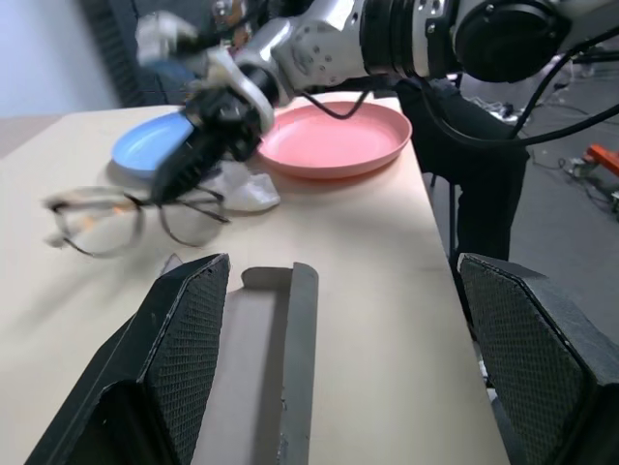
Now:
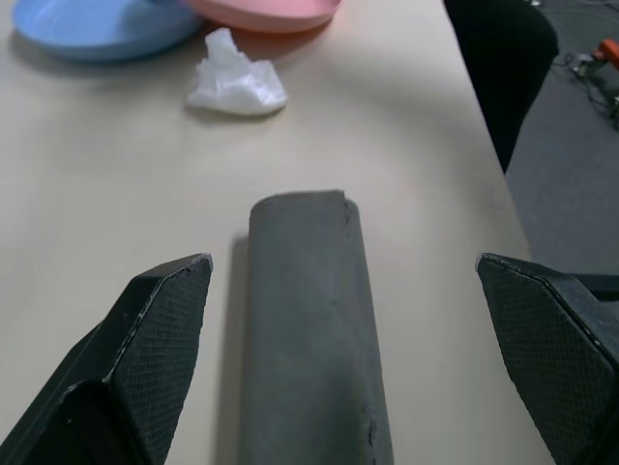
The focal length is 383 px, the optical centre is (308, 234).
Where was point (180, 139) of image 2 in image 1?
[198, 229]
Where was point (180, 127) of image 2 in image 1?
[199, 221]
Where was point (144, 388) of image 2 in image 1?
on the gripper
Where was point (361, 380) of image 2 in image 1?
[304, 377]
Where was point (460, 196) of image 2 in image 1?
[407, 263]
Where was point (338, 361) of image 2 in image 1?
[289, 365]
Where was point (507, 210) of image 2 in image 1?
[443, 272]
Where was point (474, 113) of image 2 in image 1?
[424, 204]
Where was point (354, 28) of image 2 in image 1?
[336, 147]
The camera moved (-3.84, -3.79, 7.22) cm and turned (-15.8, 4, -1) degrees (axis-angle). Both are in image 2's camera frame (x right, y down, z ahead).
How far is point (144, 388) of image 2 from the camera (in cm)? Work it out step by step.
Match in image 1: it moves with the camera, so can't triangulate
Depth ≈ 6.3 cm
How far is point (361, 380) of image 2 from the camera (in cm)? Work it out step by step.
Match in image 1: (304, 377)
Lens distortion: small
With the camera's turn undone = (304, 377) rotated by (15.8, -4, 1) degrees = (277, 265)
Disparity in y = 265 − 380 = -115 px
Pixels from centre = 265 − 234 = 31 px
Depth = (focal length × move down − pixels from centre × move ahead) / disparity = (383 × (-3.79) − 31 × 7.22) / (-115) = (-1451.57 − 223.82) / (-115) = -1675.39 / (-115) = 14.6 cm
